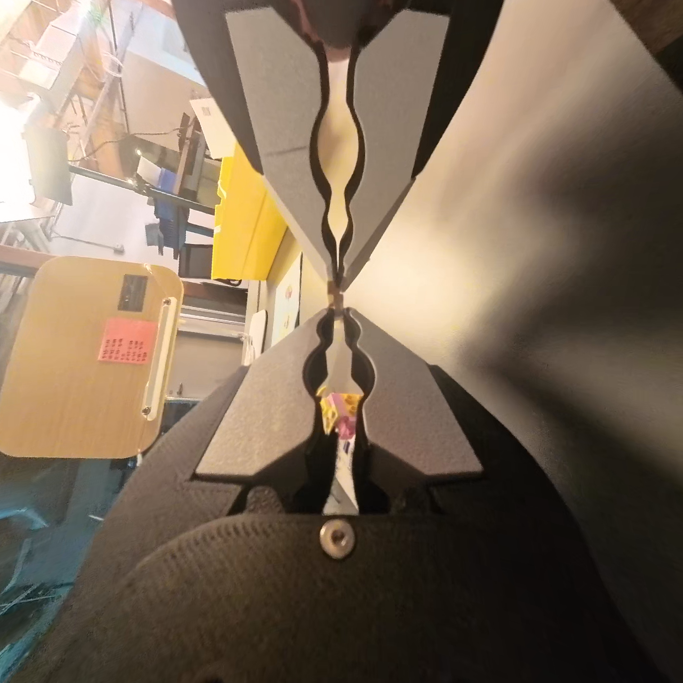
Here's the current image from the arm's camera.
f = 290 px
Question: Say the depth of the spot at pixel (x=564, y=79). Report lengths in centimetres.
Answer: Looks like 11.0 centimetres.

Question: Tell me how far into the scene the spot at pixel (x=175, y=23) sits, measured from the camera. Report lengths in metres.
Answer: About 4.901 metres from the camera.

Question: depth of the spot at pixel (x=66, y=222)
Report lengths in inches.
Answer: Estimated at 171.7 inches.

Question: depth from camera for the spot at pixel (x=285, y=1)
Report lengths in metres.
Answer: Roughly 0.083 metres from the viewpoint.

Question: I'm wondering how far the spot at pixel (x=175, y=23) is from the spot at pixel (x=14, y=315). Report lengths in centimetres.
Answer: Best guess: 542.3 centimetres.

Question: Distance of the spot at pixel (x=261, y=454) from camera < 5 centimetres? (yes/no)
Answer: no

